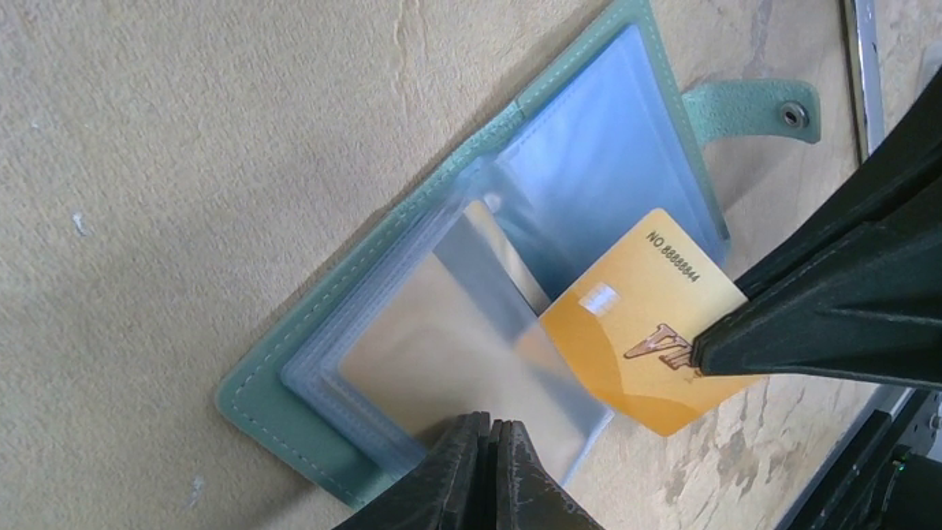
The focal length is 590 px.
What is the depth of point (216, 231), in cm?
11.8
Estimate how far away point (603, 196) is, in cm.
17.5
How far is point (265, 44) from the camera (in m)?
0.116
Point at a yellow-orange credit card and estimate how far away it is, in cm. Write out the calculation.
Pixel: (622, 321)
Endpoints: (595, 396), (725, 275)
Apparent span = sqrt((725 - 595)^2 + (396 - 275)^2) = 178 px
True span ≈ 5.3 cm
Distance = focal length * true span / apparent span = 590 * 5.3 / 178 = 17.6 cm
